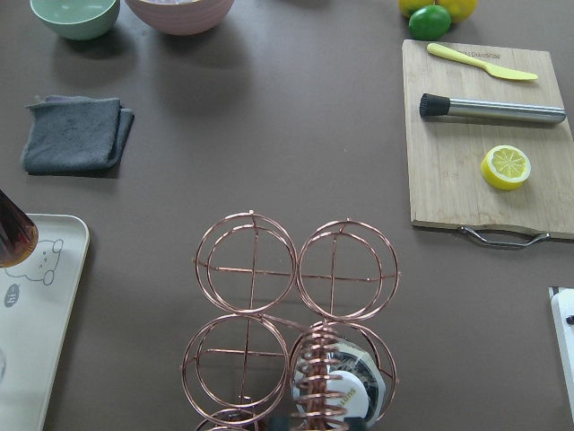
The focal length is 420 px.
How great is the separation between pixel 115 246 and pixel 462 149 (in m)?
0.488

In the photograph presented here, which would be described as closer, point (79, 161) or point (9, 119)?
point (79, 161)

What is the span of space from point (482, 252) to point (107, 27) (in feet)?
2.150

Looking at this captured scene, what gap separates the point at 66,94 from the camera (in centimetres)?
63.2

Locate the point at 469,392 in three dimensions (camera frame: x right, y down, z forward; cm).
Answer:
(20.2, 19.4, 46.3)

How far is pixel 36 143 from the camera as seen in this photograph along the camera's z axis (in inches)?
22.83

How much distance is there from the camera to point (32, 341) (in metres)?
0.472

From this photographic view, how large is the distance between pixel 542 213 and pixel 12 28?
0.866 meters

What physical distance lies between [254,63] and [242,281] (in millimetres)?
363

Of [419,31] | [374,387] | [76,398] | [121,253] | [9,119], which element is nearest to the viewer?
[374,387]

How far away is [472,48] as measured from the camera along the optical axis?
679mm

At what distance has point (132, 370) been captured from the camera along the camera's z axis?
0.464 meters

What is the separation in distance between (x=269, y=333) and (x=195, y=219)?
0.177 meters

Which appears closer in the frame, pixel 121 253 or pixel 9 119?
pixel 121 253

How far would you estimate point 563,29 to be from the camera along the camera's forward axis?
724 millimetres

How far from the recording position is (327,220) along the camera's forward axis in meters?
0.552

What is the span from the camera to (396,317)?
49.8cm

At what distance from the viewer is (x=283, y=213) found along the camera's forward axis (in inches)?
21.84

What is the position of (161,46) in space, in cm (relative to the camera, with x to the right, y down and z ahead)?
(-20.5, -28.0, 68.1)

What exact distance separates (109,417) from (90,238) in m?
0.216

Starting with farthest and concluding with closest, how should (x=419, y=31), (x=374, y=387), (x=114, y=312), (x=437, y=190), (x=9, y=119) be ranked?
(x=419, y=31)
(x=9, y=119)
(x=437, y=190)
(x=114, y=312)
(x=374, y=387)

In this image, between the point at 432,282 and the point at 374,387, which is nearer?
the point at 374,387

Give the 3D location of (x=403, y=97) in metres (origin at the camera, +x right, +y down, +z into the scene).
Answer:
(0.179, -0.187, 0.648)
